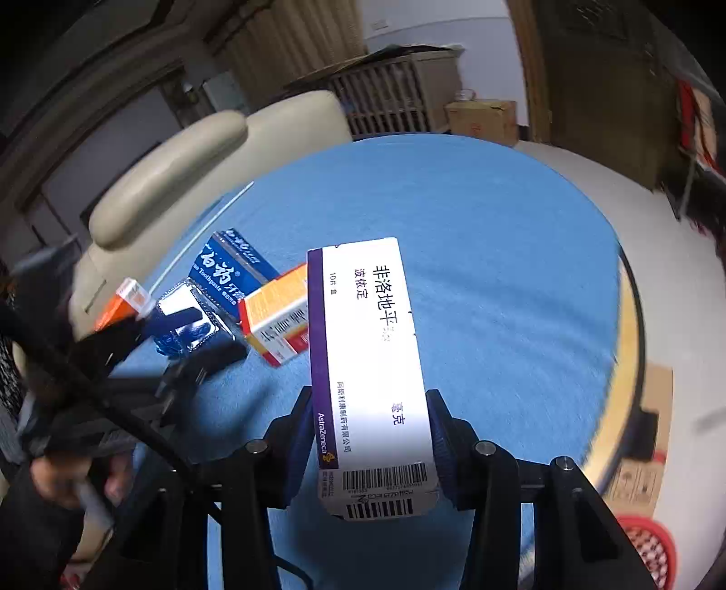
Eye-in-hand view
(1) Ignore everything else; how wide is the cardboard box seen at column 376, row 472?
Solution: 4.2 centimetres
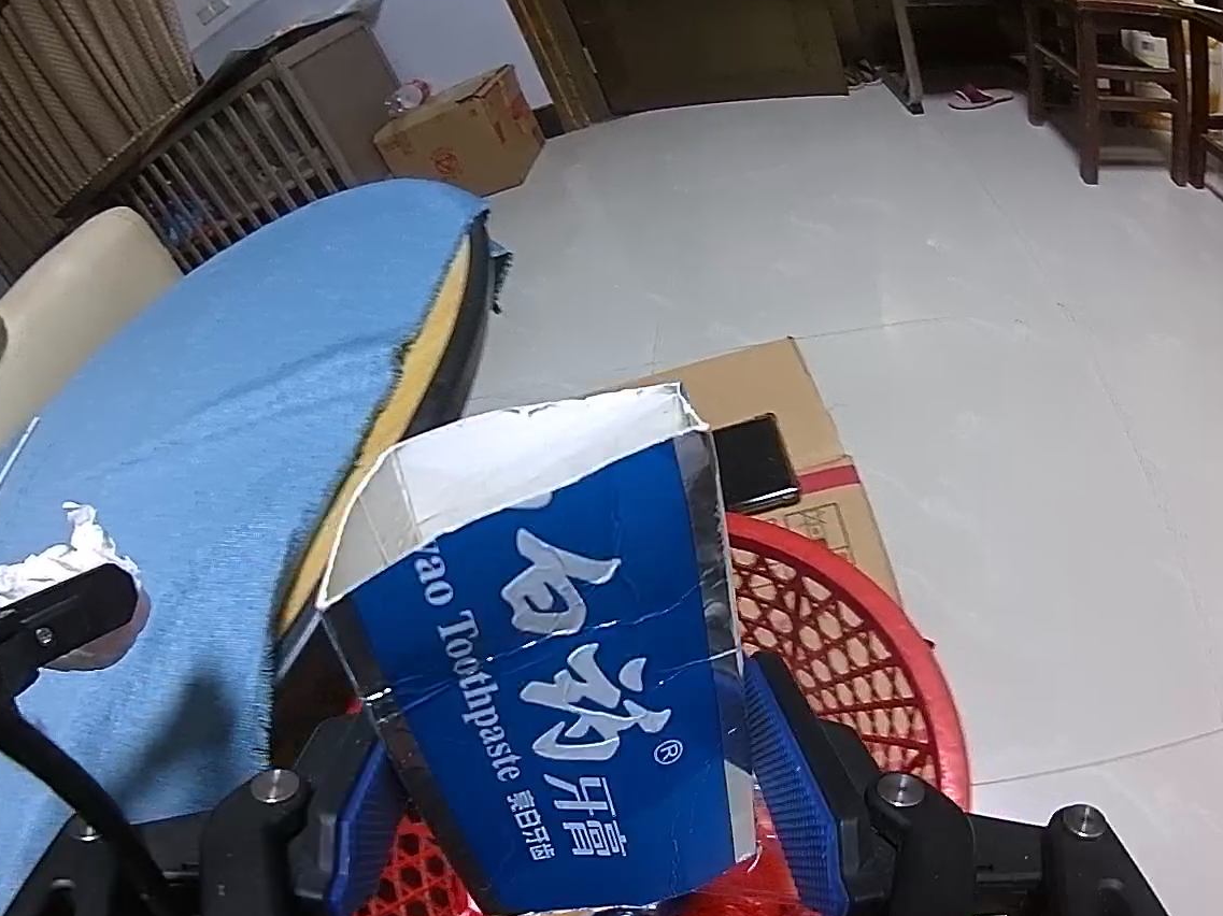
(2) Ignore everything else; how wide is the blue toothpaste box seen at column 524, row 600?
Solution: 5.4 centimetres
